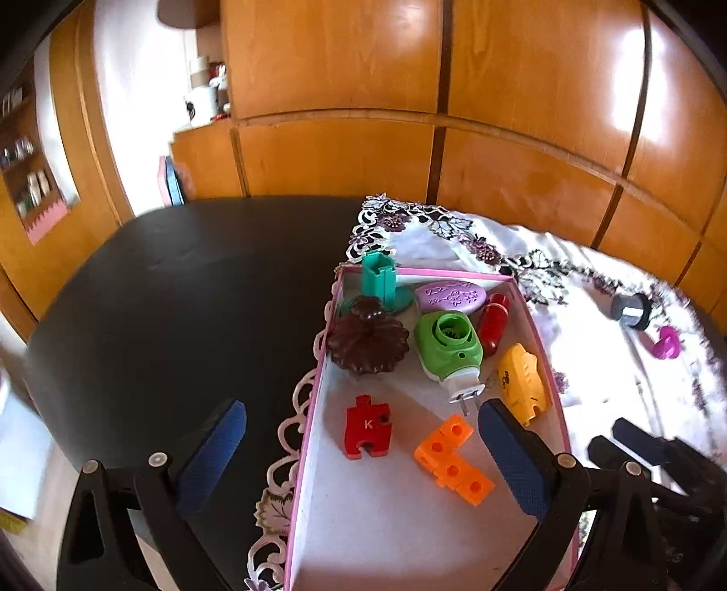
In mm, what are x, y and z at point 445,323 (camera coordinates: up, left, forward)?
(-4, -69, 221)

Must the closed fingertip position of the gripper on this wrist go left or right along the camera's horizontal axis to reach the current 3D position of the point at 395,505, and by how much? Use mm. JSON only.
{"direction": "right", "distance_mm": 24}

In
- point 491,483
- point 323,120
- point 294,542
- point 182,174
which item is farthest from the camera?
point 182,174

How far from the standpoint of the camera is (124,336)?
0.266 metres

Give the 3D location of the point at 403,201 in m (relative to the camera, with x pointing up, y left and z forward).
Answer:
(0.219, -0.080, 0.491)

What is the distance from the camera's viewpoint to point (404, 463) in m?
0.179

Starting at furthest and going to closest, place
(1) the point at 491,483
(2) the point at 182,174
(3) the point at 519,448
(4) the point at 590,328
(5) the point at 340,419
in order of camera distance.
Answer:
1. (2) the point at 182,174
2. (4) the point at 590,328
3. (5) the point at 340,419
4. (1) the point at 491,483
5. (3) the point at 519,448

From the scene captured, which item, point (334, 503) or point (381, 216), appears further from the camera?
point (381, 216)

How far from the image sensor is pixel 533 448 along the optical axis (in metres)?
0.070

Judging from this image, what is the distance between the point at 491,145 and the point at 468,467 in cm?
46.8

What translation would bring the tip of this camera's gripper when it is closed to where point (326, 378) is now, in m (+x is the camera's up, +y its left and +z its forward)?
(-0.014, 0.027, 0.088)

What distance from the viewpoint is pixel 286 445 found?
18.9 centimetres

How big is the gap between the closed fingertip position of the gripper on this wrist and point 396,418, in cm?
8.9

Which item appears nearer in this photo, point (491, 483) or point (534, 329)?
point (491, 483)

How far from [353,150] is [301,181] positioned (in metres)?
0.126

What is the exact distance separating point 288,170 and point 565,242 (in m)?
0.545

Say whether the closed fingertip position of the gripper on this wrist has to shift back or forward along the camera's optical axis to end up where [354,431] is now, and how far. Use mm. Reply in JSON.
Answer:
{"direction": "forward", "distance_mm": 52}

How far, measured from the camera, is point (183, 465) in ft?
0.199

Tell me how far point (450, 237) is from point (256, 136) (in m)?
0.410

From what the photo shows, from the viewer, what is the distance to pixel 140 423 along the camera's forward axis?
19.3cm

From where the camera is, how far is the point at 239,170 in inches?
19.28

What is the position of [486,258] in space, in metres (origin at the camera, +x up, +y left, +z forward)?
(0.079, -0.168, 0.342)

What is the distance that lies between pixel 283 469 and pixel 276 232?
33.8cm

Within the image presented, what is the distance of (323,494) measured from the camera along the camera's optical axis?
0.164 meters

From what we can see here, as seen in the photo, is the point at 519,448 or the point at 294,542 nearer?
the point at 519,448

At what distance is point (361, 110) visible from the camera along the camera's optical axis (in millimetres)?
375

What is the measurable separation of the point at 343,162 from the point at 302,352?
375 millimetres
